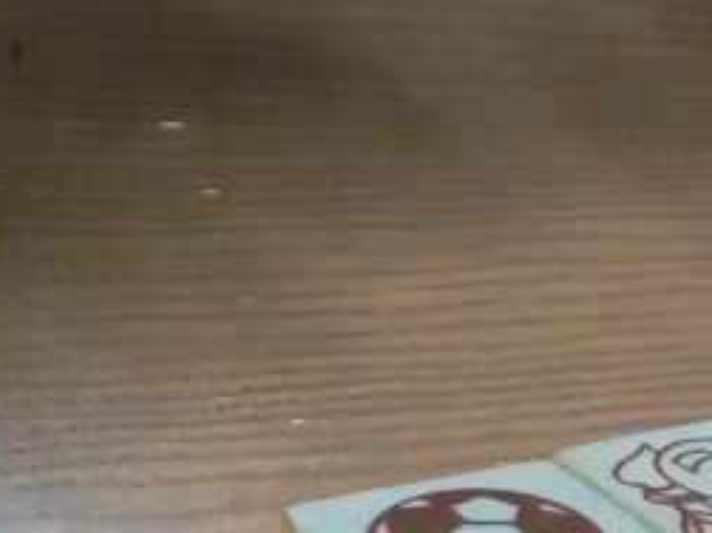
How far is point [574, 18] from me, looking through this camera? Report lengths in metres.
0.269 m.
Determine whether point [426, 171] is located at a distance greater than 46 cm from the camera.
No.
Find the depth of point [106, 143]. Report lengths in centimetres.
20.5 cm.
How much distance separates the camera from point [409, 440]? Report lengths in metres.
0.234 m.
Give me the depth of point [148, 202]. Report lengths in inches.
8.2 in.
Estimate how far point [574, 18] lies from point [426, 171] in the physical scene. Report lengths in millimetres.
66 mm.
